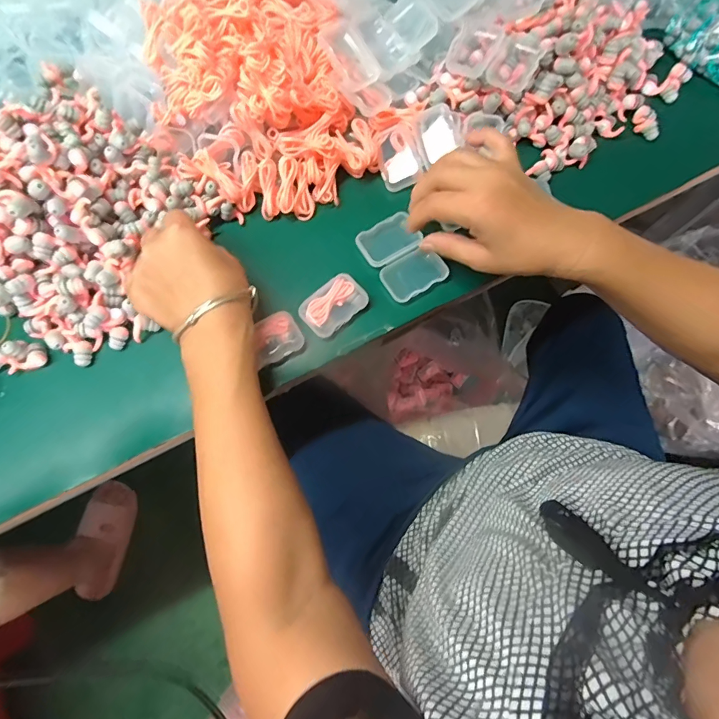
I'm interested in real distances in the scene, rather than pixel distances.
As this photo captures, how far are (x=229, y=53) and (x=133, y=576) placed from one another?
952mm

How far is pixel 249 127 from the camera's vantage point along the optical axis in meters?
0.358

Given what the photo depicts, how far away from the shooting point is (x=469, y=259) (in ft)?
1.048

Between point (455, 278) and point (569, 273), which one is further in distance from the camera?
point (455, 278)

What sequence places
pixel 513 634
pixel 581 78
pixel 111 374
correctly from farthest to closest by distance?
pixel 581 78
pixel 111 374
pixel 513 634

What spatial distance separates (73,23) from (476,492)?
58.6 centimetres

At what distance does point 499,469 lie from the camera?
1.273 feet

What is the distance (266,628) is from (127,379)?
218 mm

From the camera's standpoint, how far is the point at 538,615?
0.739 feet

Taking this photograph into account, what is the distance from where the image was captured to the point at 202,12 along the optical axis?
341 mm

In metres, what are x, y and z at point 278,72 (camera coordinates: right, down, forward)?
(-0.065, -0.230, 0.331)

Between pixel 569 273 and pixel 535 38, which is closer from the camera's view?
pixel 569 273

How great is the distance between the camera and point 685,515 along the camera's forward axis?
0.240 meters

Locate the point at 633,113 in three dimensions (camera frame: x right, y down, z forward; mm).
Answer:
(275, -247, 415)

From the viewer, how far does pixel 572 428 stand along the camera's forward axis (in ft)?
1.601

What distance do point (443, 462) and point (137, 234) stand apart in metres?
0.402

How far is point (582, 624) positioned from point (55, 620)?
1014 mm

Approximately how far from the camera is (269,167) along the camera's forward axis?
14.29 inches

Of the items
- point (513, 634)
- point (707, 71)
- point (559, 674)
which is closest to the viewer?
point (559, 674)

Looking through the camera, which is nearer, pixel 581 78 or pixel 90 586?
pixel 581 78

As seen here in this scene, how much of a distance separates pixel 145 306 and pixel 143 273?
0.023 m

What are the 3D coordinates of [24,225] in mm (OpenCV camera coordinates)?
(-252, -100, 310)

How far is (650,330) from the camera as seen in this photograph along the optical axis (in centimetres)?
32.9
